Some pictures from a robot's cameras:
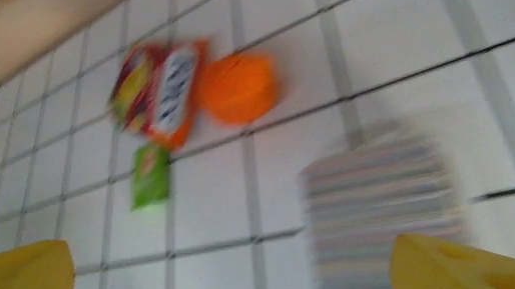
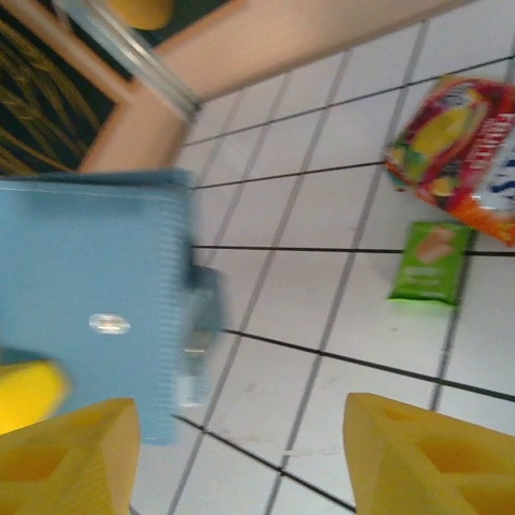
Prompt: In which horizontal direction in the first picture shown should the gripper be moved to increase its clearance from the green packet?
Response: Right

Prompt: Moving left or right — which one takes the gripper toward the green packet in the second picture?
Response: Right

